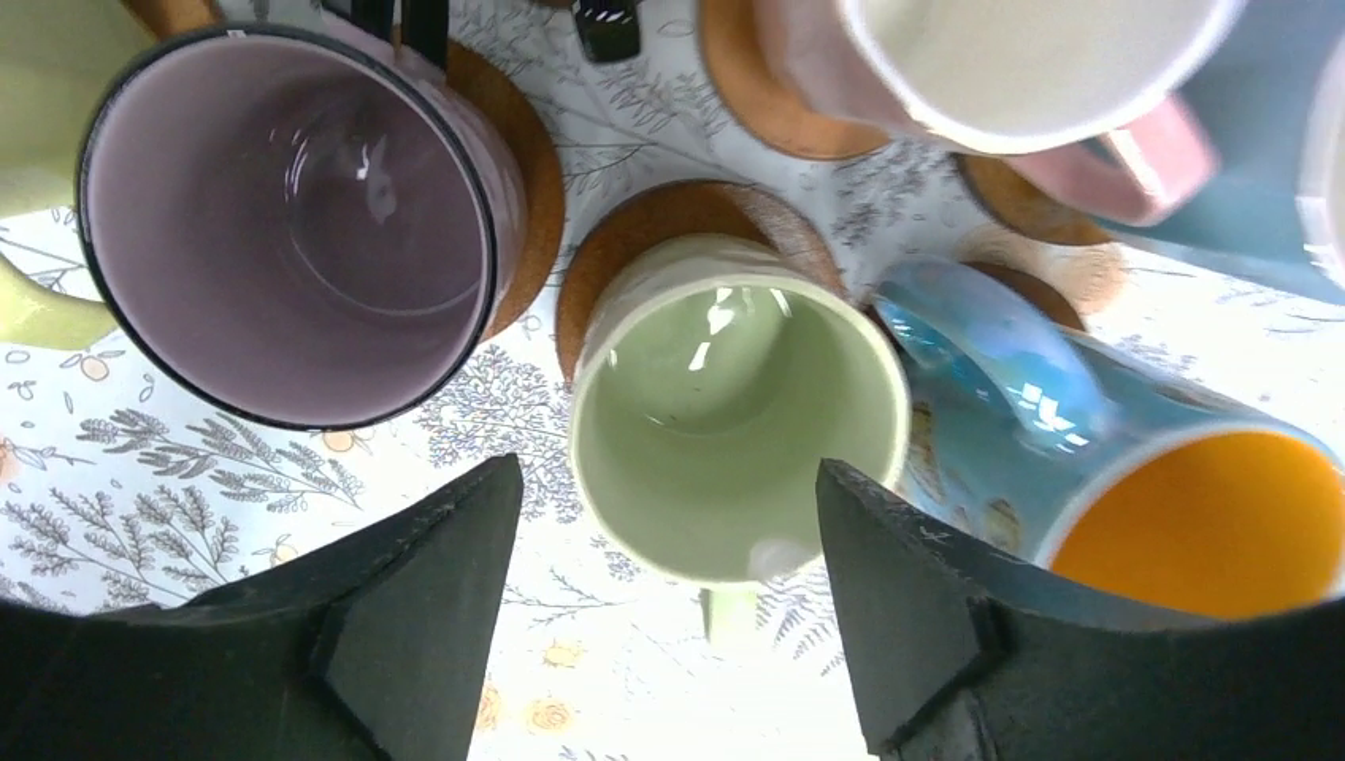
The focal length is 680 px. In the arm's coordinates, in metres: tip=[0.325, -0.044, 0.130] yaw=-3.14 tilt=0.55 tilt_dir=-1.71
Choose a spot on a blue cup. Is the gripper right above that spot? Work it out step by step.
Blue cup: at (1155, 514)
Spot straight below the gripper: (644, 342)
Gap right in the picture ≈ 0.159 m
Gap up in the picture ≈ -0.041 m
Picture right, in the arm's axes = (cos(yaw), sin(yaw)) = (cos(-3.14), sin(-3.14)) = (-1.000, -0.002)
Picture up, in the arm's axes = (-sin(yaw), cos(yaw)) = (0.002, -1.000)
Move = gap right × picture right + gap up × picture up = 0.159 × (-1.000, -0.002) + (-0.041) × (0.002, -1.000) = (-0.159, 0.041) m
Target = tip + move = (0.325, -0.044) + (-0.159, 0.041) = (0.166, -0.003) m
Distance to move = √((-0.159)² + 0.041²) = 0.164 m
Lined up (within 0.02 m)? 0.164 ≥ 0.02, so no
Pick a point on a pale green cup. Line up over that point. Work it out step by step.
Pale green cup: at (739, 381)
Spot straight below the gripper: (644, 342)
Gap right in the picture ≈ 0.036 m
Gap up in the picture ≈ -0.016 m
Picture right, in the arm's axes = (cos(yaw), sin(yaw)) = (cos(-3.14), sin(-3.14)) = (-1.000, -0.002)
Picture up, in the arm's axes = (-sin(yaw), cos(yaw)) = (0.002, -1.000)
Move = gap right × picture right + gap up × picture up = 0.036 × (-1.000, -0.002) + (-0.016) × (0.002, -1.000) = (-0.036, 0.016) m
Target = tip + move = (0.325, -0.044) + (-0.036, 0.016) = (0.289, -0.028) m
Distance to move = √((-0.036)² + 0.016²) = 0.039 m
Lined up before the move (within 0.02 m)? 0.039 ≥ 0.02, so no
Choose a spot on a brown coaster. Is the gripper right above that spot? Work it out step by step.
Brown coaster: at (693, 206)
Spot straight below the gripper: (644, 342)
Gap right in the picture ≈ 0.018 m
Gap up in the picture ≈ 0.048 m
Picture right, in the arm's axes = (cos(yaw), sin(yaw)) = (cos(-3.14), sin(-3.14)) = (-1.000, -0.002)
Picture up, in the arm's axes = (-sin(yaw), cos(yaw)) = (0.002, -1.000)
Move = gap right × picture right + gap up × picture up = 0.018 × (-1.000, -0.002) + 0.048 × (0.002, -1.000) = (-0.018, -0.048) m
Target = tip + move = (0.325, -0.044) + (-0.018, -0.048) = (0.307, -0.092) m
Distance to move = √((-0.018)² + (-0.048)²) = 0.051 m
Lined up (within 0.02 m)? 0.051 ≥ 0.02, so no
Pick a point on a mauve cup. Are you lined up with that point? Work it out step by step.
Mauve cup: at (300, 183)
Spot straight below the gripper: (644, 342)
Gap right in the picture ≈ -0.112 m
Gap up in the picture ≈ 0.057 m
Picture right, in the arm's axes = (cos(yaw), sin(yaw)) = (cos(-3.14), sin(-3.14)) = (-1.000, -0.002)
Picture up, in the arm's axes = (-sin(yaw), cos(yaw)) = (0.002, -1.000)
Move = gap right × picture right + gap up × picture up = -0.112 × (-1.000, -0.002) + 0.057 × (0.002, -1.000) = (0.112, -0.057) m
Target = tip + move = (0.325, -0.044) + (0.112, -0.057) = (0.437, -0.101) m
Distance to move = √(0.112² + (-0.057)²) = 0.126 m
Lined up (within 0.02 m)? 0.126 ≥ 0.02, so no
